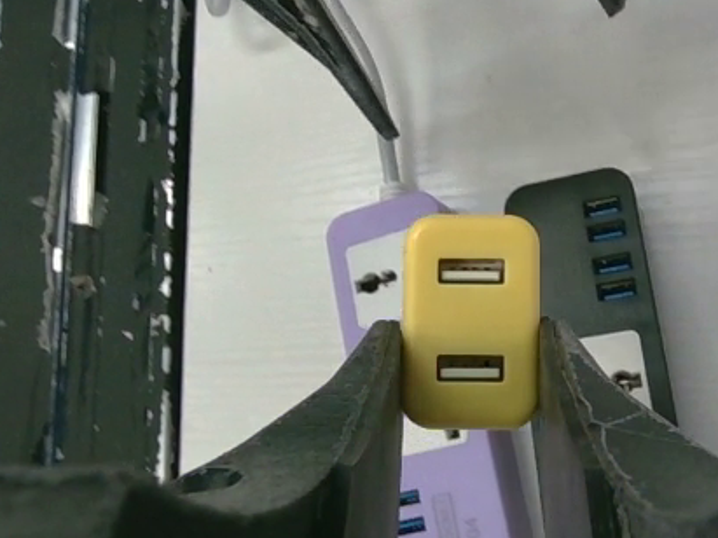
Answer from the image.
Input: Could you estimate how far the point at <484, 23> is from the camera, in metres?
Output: 0.326 metres
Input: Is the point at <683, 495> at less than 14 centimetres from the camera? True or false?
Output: true
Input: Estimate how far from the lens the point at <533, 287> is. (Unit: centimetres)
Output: 13.7 centimetres
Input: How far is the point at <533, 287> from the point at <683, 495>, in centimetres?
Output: 7.5 centimetres
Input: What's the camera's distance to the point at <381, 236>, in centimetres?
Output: 29.6 centimetres
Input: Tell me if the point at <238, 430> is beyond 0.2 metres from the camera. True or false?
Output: true
